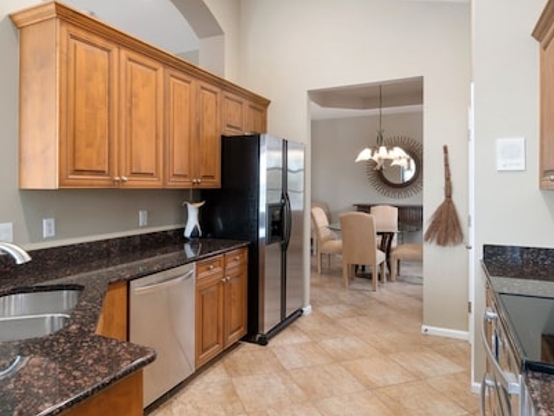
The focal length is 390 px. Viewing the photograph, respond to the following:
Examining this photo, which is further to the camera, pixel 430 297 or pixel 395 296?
pixel 395 296

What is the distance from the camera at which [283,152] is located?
359 cm

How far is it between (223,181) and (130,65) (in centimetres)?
128

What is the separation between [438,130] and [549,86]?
59.8 inches

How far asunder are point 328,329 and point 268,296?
0.72m

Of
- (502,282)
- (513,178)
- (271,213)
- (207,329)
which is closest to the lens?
(502,282)

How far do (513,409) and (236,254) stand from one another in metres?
2.22

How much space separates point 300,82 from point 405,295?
2.89 meters

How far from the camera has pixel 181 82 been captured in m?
2.91

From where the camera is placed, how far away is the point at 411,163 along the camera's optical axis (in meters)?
7.42

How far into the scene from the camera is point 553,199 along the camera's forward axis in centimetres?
232

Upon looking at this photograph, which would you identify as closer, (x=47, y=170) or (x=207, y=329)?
(x=47, y=170)

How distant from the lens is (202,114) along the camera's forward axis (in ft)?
10.4

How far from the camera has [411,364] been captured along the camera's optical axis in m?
3.05

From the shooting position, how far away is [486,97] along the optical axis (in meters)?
2.42

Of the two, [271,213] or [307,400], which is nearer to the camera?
[307,400]

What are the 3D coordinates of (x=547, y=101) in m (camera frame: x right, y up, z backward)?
(1.47, 0.58, -2.13)

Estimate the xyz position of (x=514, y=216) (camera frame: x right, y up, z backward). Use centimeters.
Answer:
(143, -5, -240)

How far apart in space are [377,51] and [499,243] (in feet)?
7.38

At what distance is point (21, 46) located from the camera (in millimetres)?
2079

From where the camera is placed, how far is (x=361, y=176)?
7.95 m

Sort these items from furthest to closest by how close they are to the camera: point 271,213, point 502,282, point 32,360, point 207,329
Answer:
point 271,213, point 207,329, point 502,282, point 32,360

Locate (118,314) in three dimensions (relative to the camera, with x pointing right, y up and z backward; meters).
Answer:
(-0.85, -0.56, -2.06)
